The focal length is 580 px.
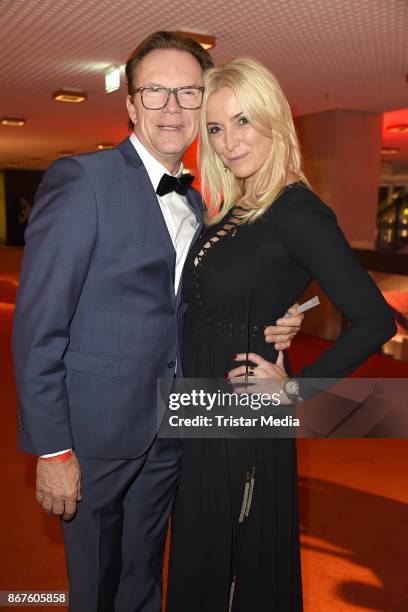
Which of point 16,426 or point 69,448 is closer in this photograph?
point 69,448

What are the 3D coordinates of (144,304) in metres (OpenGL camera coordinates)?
(-0.18, 0.00, -1.80)

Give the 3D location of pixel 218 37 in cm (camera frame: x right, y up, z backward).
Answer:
(13, 244, -527)

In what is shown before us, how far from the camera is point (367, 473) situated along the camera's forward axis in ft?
13.6

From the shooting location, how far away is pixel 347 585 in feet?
9.36

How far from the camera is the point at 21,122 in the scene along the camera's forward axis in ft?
34.8

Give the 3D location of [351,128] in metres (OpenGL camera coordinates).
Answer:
(2.29, 2.76, -9.02)

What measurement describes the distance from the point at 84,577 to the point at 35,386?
0.73 m

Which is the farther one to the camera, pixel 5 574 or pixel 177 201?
pixel 5 574

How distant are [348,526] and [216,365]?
2.01 meters

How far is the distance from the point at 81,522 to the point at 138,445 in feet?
1.06

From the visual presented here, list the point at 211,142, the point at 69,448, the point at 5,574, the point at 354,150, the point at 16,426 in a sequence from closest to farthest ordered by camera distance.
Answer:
the point at 69,448 < the point at 211,142 < the point at 5,574 < the point at 16,426 < the point at 354,150

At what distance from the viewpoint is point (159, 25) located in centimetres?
493

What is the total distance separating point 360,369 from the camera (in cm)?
681

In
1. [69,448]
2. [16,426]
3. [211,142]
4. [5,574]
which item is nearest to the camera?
[69,448]

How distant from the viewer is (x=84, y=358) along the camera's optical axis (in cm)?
180

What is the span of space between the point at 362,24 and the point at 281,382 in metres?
4.03

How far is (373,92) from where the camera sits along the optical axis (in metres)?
7.69

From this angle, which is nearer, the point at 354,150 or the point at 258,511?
the point at 258,511

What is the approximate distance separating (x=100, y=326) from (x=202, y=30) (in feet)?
13.3

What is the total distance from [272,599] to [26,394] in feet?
3.54

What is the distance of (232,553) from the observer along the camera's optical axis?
1.96 meters

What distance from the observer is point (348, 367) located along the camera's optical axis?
1.77 metres
